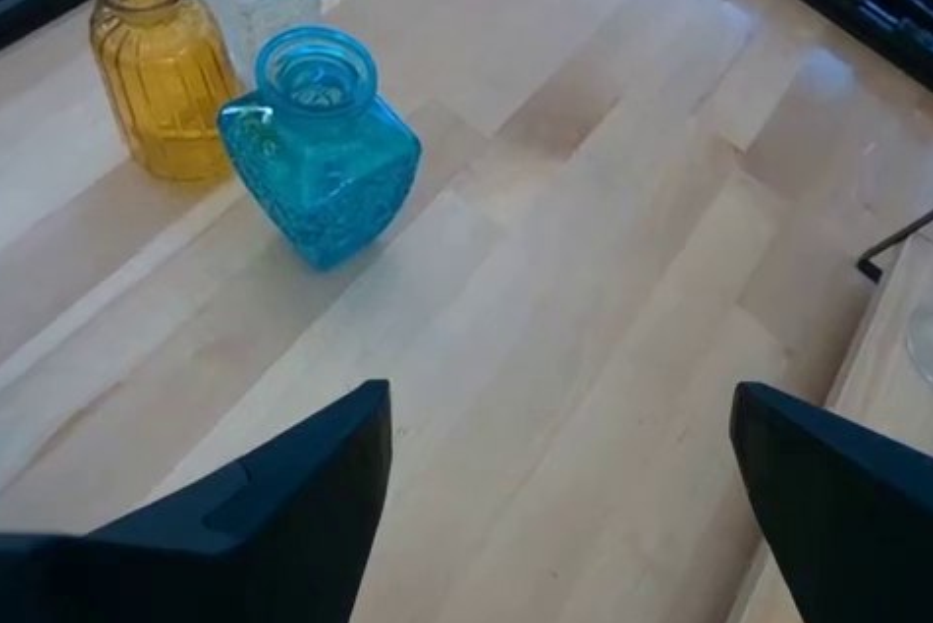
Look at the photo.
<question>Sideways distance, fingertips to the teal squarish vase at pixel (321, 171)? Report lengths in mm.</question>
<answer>Roughly 88 millimetres left for the teal squarish vase at pixel (321, 171).</answer>
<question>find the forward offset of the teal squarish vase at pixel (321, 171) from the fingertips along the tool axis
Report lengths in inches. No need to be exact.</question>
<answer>Around 7 inches forward.</answer>
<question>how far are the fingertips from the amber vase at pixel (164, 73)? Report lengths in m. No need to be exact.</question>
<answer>0.27 metres.</answer>
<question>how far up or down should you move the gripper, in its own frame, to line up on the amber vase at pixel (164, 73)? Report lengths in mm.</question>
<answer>The up/down move of the end effector in its own frame that lines it up with the amber vase at pixel (164, 73) is 52 millimetres up.</answer>
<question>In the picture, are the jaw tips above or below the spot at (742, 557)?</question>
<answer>In the picture, the jaw tips are above the spot at (742, 557).</answer>
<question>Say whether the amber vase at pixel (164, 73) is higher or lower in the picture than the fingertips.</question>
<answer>The amber vase at pixel (164, 73) is higher in the picture.</answer>
